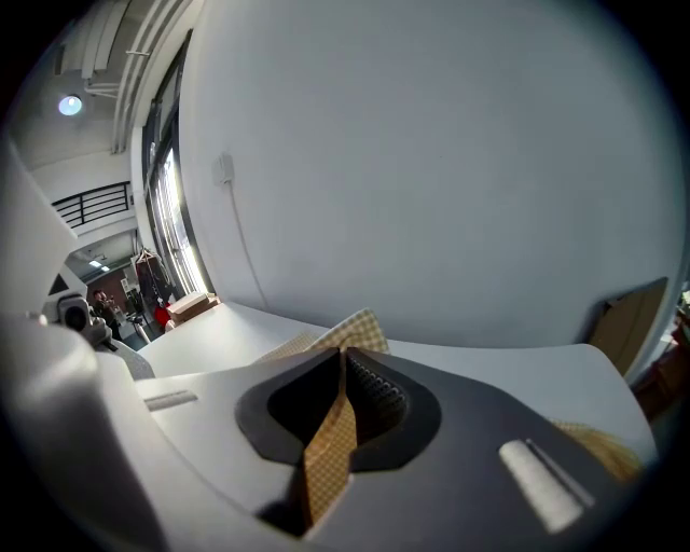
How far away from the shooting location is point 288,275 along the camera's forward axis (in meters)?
0.456

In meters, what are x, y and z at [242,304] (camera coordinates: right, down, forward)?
(-0.449, 0.146, 0.633)

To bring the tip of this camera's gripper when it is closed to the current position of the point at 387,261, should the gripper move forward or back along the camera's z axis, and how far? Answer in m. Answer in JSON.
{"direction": "forward", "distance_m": 0.224}

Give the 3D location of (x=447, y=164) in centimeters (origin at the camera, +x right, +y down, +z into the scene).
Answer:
(17.8, -18.5, 22.6)

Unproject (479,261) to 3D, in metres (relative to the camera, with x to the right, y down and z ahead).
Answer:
(0.256, -0.018, 0.260)

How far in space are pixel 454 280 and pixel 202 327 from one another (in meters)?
0.765

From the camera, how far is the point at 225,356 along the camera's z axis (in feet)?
0.958

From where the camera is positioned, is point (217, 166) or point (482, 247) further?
point (217, 166)

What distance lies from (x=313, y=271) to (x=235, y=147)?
46.7 cm

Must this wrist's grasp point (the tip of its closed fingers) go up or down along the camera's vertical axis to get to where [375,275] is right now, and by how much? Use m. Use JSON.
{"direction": "up", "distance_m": 0.043}

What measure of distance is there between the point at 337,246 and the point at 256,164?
1.092 ft

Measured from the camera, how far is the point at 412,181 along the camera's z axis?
0.853ft

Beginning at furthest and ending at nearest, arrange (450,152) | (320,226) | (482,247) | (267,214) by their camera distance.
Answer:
(267,214)
(320,226)
(482,247)
(450,152)

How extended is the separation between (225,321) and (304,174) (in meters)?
0.509

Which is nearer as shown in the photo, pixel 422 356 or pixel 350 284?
pixel 422 356

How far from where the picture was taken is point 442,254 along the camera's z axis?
0.285 m

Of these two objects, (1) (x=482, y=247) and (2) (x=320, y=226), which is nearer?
(1) (x=482, y=247)

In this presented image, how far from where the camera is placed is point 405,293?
1.116 feet

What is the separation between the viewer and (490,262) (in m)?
0.252

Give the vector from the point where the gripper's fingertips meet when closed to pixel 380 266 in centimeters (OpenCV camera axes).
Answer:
(8.1, -6.2, 23.5)

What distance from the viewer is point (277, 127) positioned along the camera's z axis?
30.9 cm

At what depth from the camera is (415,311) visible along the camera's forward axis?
0.345 metres

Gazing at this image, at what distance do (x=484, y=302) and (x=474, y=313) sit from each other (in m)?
0.032

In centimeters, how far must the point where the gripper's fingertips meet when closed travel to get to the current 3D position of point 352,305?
30.1

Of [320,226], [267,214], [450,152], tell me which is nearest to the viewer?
[450,152]

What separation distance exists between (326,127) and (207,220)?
612 millimetres

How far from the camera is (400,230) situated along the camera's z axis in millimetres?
300
